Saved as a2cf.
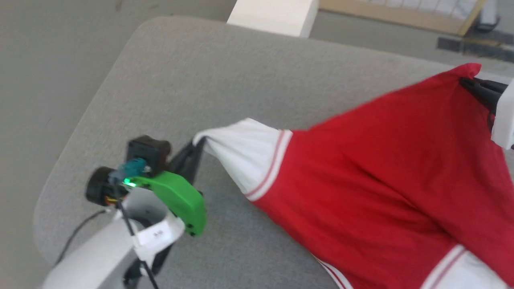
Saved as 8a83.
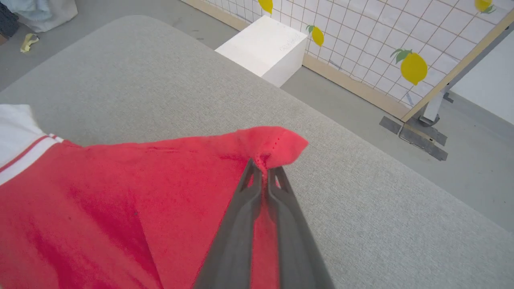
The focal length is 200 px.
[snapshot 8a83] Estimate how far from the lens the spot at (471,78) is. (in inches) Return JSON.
{"result_in": 25.9}

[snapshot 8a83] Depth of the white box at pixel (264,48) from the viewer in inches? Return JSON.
{"result_in": 29.2}

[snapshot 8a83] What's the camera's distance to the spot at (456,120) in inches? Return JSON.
{"result_in": 29.3}

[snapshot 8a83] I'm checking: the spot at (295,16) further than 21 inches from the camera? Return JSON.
{"result": true}

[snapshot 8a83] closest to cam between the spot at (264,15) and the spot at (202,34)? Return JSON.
{"result": "spot at (264,15)"}

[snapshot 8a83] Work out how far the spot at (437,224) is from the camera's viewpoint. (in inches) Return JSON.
{"result_in": 10.1}

